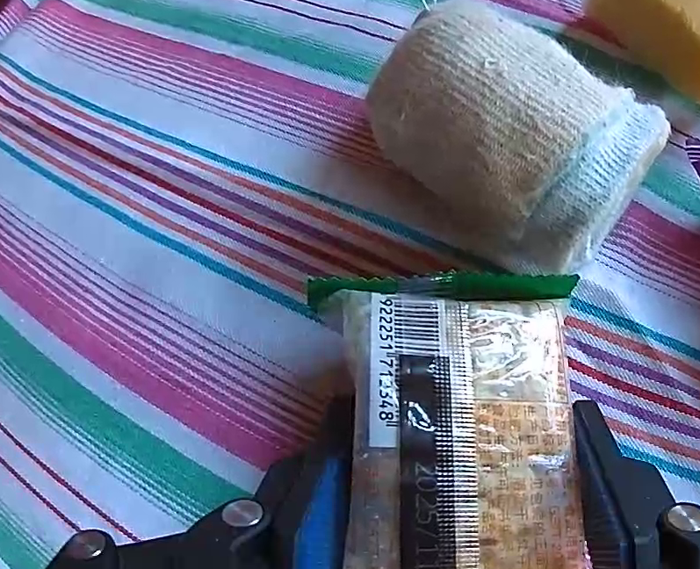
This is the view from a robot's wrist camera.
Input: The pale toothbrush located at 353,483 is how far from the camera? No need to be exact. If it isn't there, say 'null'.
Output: null
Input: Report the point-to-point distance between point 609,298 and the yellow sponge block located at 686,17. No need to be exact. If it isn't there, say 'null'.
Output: Around 10cm.
